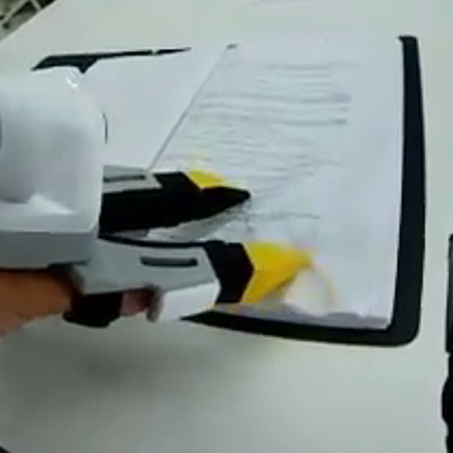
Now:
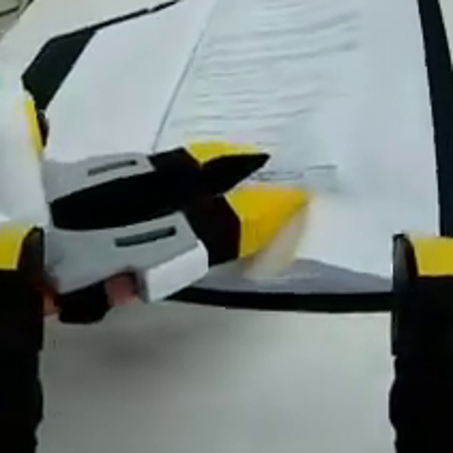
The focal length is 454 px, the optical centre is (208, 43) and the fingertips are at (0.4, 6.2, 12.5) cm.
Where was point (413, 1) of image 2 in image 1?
[400, 93]
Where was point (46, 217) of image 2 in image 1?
[95, 220]
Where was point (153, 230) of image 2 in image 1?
[177, 258]
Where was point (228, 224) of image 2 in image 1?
[239, 266]
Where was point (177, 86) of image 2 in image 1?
[175, 126]
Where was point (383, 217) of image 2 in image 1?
[353, 271]
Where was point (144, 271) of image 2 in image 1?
[164, 292]
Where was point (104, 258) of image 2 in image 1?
[128, 271]
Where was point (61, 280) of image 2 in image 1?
[85, 281]
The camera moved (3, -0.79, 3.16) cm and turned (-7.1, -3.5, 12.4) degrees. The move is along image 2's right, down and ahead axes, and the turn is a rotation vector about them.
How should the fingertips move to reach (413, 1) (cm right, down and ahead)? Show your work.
In image 1: (400, 93)
Lens distortion: large, but it mostly cancels out here
With the camera's turn undone = (400, 93) rotated by (7.1, 3.5, -12.4) degrees = (434, -9)
Disparity in x = 434 - 413 = 21 px
Pixels from centre = 434 - 208 = 226 px
Depth = (focal length * move right - pixels from centre * move ahead) / disparity = (454 * 3 - 226 * 3.16) / 21 = (1362 - 714.16) / 21 = 647.84 / 21 = 30.8 cm
Right of the camera ≈ 15.0 cm
Down from the camera ≈ -3.1 cm
Offset = (right, down, depth) - fingertips = (15.0, -3.1, 30.8) - (0.4, 6.2, 12.5) = (14.6, -9.3, 18.3) cm
Between the fingers? no
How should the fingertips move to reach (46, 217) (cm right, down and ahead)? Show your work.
In image 1: (95, 220)
Lens distortion: too large to triangulate
Estimated depth ≈ 14.4 cm
Right of the camera ≈ -5.7 cm
Down from the camera ≈ 6.1 cm
Offset = (right, down, depth) - fingertips = (-5.7, 6.1, 14.4) - (0.4, 6.2, 12.5) = (-6.1, -0.1, 1.9) cm
Between the fingers? no
